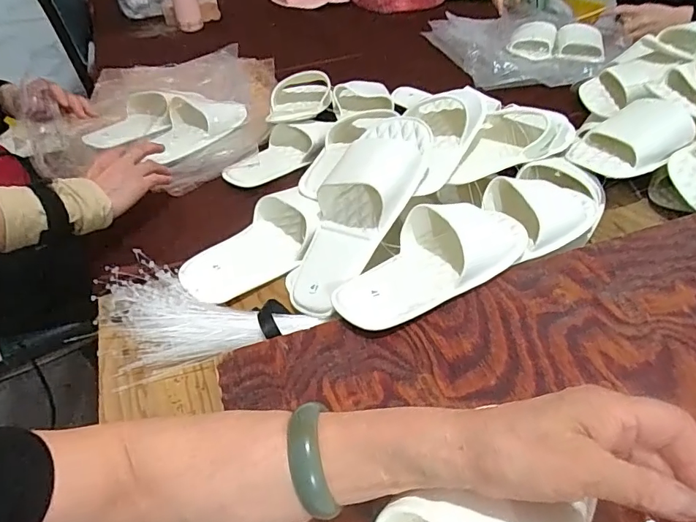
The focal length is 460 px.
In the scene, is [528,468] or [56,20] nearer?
[528,468]

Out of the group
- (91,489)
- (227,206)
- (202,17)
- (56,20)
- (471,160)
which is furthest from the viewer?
(56,20)

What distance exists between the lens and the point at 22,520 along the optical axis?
0.236 metres

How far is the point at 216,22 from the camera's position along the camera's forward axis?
136.0 centimetres

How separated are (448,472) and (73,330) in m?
0.658

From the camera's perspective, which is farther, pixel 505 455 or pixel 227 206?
pixel 227 206

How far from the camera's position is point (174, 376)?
44.3 centimetres

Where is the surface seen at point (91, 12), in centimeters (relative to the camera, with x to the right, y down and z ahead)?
(-78.5, -76.1, 142.2)

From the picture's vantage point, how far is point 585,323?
41.9 cm

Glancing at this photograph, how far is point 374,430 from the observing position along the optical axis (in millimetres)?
261

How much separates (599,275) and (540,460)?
0.997 feet

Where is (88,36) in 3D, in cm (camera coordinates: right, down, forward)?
(-83.7, -72.6, 150.0)

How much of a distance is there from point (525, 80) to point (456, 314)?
0.707 metres

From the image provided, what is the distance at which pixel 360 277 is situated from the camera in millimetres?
468

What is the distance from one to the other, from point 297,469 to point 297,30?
53.08 inches

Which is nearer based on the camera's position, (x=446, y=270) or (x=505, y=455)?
(x=505, y=455)

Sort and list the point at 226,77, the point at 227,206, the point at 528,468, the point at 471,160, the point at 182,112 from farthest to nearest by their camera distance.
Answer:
the point at 226,77 → the point at 182,112 → the point at 227,206 → the point at 471,160 → the point at 528,468

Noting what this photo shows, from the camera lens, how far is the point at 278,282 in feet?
1.763

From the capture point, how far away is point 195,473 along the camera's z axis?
274mm

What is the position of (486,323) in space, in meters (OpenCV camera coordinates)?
(0.126, 0.057, 0.423)

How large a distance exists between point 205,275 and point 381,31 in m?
1.068

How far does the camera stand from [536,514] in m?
0.252

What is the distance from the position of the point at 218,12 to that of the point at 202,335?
49.65 inches
